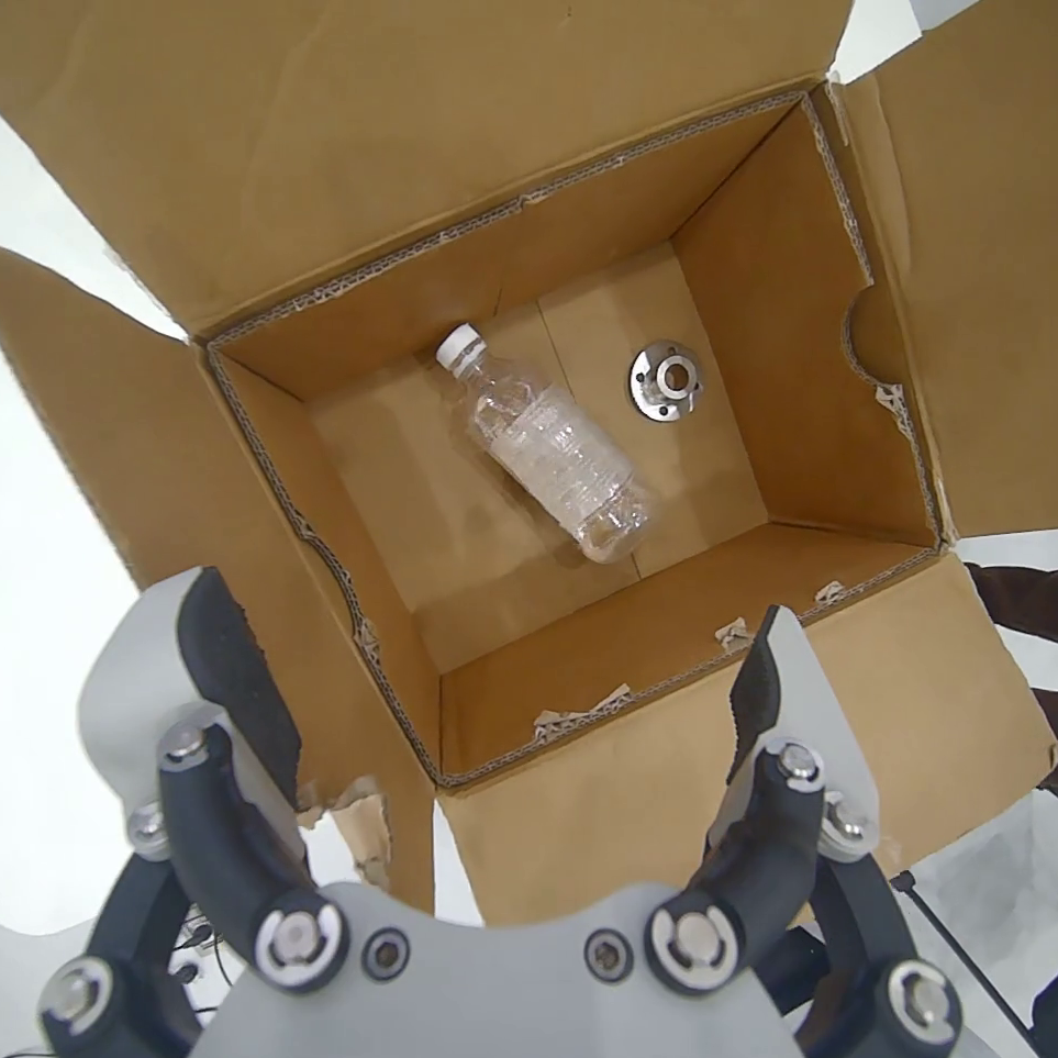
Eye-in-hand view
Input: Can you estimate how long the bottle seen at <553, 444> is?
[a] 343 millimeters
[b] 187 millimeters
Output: [b]
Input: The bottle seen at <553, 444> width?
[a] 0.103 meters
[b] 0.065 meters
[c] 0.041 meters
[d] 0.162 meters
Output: [b]
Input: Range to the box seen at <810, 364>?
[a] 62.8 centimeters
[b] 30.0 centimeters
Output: [b]
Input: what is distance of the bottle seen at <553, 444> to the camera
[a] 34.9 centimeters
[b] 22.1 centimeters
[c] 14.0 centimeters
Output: [a]
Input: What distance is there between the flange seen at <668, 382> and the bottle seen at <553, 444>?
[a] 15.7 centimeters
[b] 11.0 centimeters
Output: [b]
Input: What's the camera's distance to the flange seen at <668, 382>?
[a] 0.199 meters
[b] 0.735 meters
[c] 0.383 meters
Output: [c]
